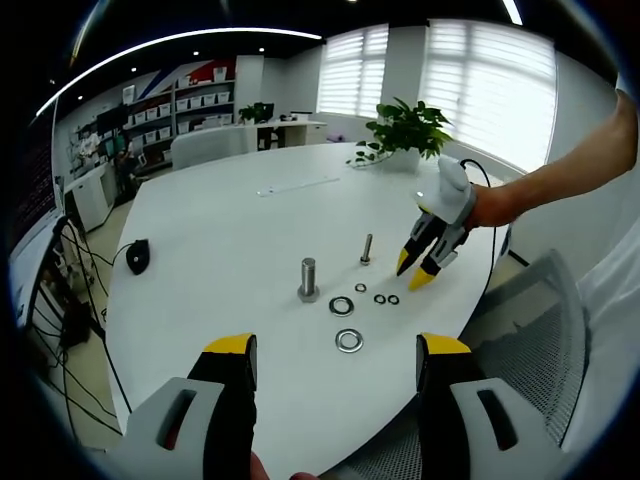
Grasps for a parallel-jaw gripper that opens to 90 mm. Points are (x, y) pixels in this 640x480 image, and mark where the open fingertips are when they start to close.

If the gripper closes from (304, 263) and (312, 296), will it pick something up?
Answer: Yes

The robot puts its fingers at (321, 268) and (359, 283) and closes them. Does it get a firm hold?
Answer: No

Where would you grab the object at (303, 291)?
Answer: [[294, 279], [321, 278]]

